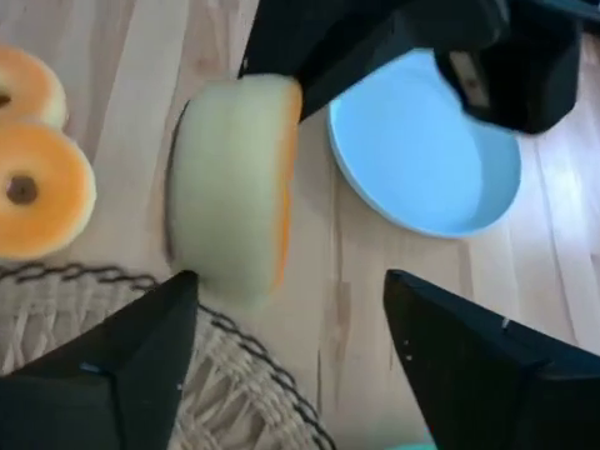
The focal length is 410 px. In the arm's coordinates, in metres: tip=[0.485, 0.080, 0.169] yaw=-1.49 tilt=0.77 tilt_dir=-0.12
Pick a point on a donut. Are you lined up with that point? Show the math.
Donut: pixel (233, 188)
Going straight down, the gripper lands at: (229, 348)
Gap right in the picture: about -0.021 m
Gap up in the picture: about 0.022 m
Picture right, in the arm's axes = (cos(yaw), sin(yaw)) = (cos(-1.49), sin(-1.49)) = (0.081, -0.997)
Picture up, in the arm's axes = (-sin(yaw), cos(yaw)) = (0.997, 0.081)
Move = gap right * picture right + gap up * picture up = -0.021 * (0.081, -0.997) + 0.022 * (0.997, 0.081) = (0.020, 0.023) m
Goal = tip + move = (0.485, 0.080) + (0.020, 0.023) = (0.505, 0.103) m
Length of the move = sqrt(0.020^2 + 0.023^2) = 0.030 m
Lined up (within 0.02 m)? 0.030 >= 0.02, so no
